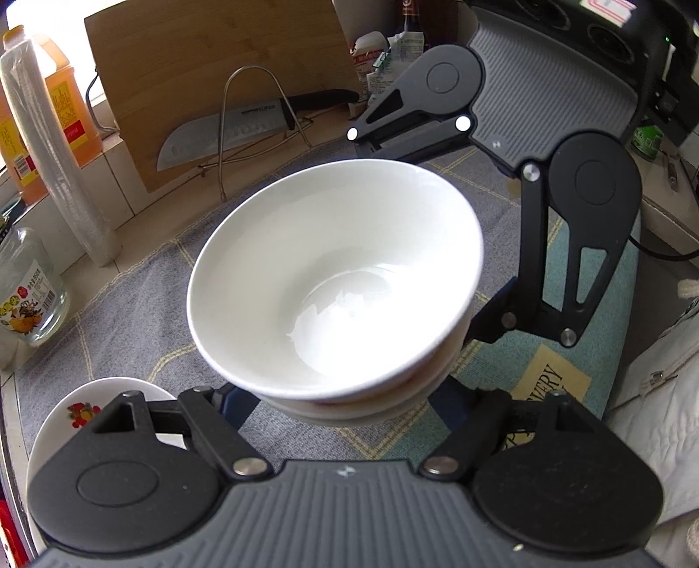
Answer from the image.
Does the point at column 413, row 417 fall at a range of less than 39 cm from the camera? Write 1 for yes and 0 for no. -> 1
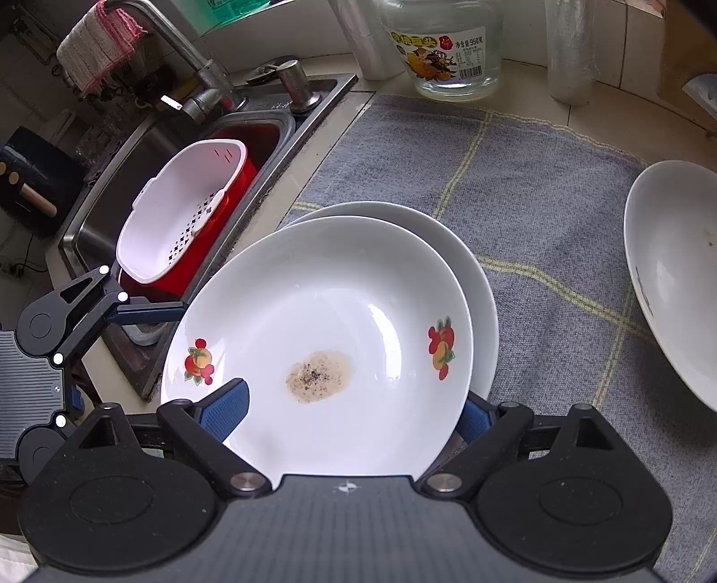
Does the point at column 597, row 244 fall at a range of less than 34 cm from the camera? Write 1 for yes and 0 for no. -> 1
